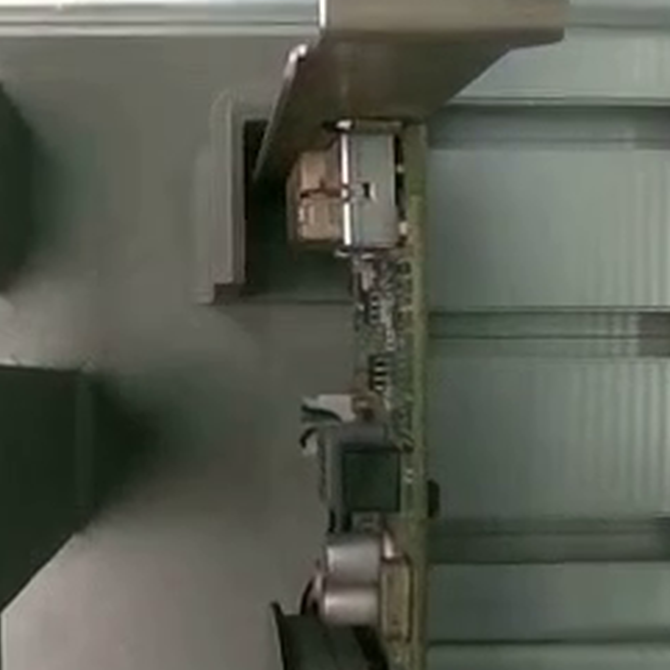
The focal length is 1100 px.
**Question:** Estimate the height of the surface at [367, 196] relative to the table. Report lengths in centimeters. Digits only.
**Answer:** 8.0

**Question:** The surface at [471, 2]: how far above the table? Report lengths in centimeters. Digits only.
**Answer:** 12.1

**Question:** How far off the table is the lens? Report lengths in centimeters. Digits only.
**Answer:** 20.4

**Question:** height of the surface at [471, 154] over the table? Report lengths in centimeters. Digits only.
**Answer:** 0.0

